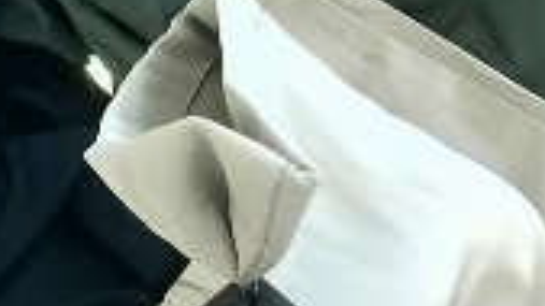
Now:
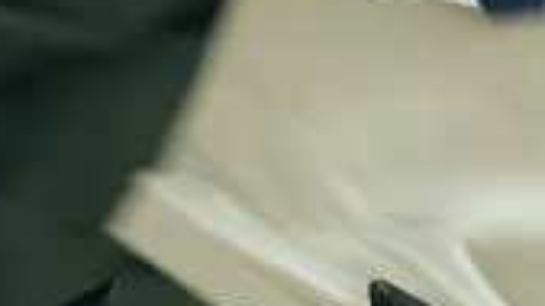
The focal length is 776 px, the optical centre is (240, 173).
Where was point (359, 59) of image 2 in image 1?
out of view
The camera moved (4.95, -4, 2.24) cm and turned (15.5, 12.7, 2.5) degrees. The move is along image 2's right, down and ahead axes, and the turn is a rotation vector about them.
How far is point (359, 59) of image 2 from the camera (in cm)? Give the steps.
Match in image 1: out of view, so can't triangulate
Depth by eye ~ 36.0 cm
